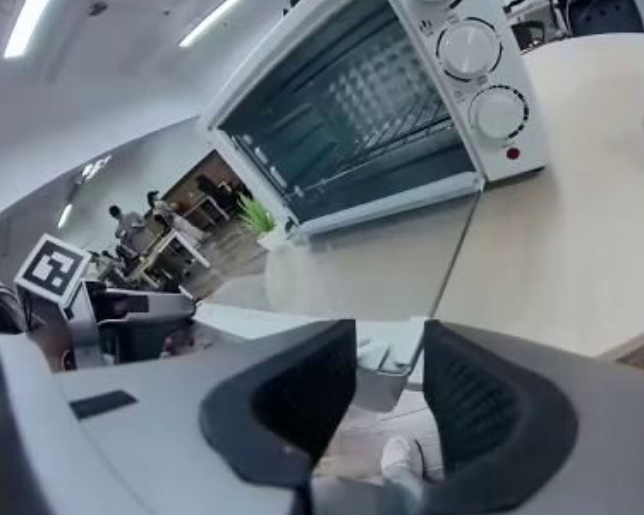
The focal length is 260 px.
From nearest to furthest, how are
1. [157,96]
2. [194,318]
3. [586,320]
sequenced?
1. [586,320]
2. [194,318]
3. [157,96]

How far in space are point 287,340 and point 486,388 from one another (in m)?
0.07

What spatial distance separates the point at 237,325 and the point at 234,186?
218.54 inches

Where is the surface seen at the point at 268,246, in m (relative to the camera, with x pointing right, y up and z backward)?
(-0.105, 0.020, -0.531)

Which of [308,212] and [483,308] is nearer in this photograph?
[483,308]

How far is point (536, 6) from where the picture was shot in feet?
4.39

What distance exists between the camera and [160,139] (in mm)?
4508

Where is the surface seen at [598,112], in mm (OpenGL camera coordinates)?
(345, 169, -174)

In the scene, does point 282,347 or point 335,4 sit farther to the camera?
point 335,4

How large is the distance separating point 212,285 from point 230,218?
233.2 cm

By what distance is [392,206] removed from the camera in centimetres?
31.4

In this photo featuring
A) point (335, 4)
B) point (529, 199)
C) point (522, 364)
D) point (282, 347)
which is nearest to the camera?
point (522, 364)

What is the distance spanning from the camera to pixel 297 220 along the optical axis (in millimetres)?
464

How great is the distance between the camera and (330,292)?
12.97 inches

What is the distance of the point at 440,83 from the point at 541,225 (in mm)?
159

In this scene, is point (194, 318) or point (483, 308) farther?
point (194, 318)

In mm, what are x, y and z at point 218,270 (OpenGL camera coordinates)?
(-1361, -196, -3547)

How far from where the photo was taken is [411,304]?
9.14 inches

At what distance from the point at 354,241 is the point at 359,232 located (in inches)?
0.65

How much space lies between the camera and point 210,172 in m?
5.13

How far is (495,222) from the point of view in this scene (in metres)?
0.22

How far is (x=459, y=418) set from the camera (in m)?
0.08

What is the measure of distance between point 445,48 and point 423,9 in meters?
0.04
